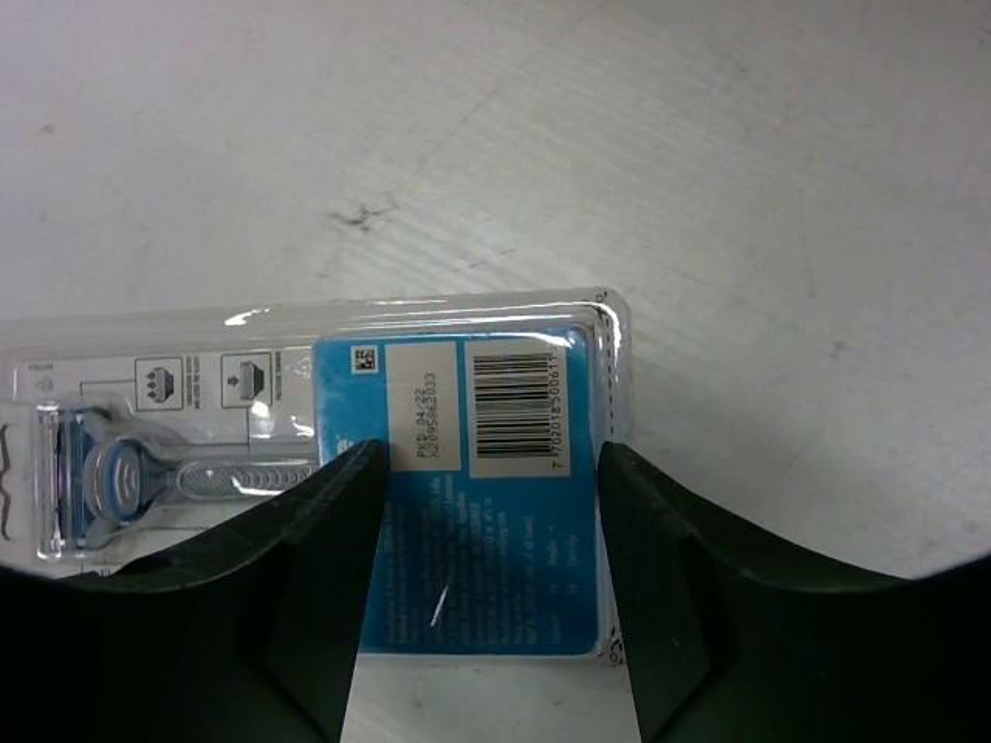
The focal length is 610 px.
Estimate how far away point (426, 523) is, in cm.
14.3
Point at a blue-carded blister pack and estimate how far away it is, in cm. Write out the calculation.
Pixel: (490, 553)
Opposite edges: (449, 334), (471, 652)
Apparent size = sqrt((471 - 449)**2 + (652 - 334)**2) = 319 px
Physical size ~ 7.4 cm
Depth = focal length * physical size / apparent size = 610 * 7.4 / 319 = 14.2 cm
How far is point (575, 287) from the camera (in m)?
0.170
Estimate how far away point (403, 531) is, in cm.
14.3
